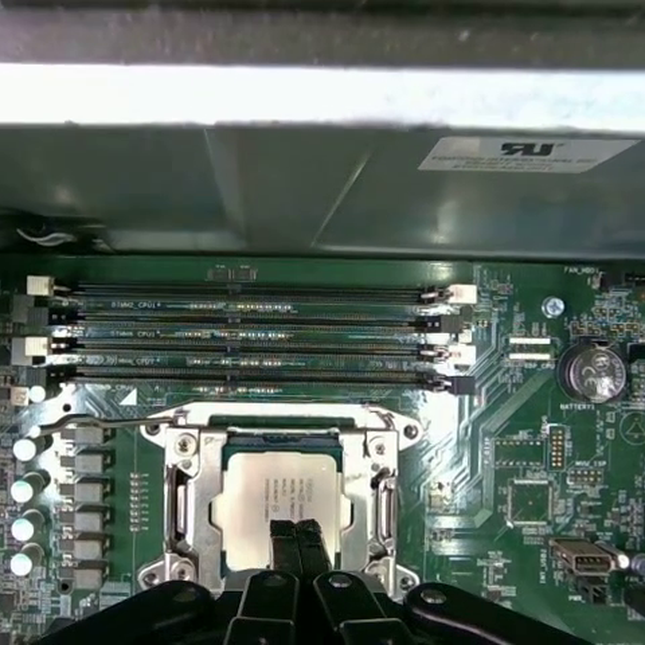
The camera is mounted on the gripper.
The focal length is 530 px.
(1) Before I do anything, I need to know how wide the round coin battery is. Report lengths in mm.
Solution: 23mm.
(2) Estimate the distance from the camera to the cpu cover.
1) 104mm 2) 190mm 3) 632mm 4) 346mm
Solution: 2)
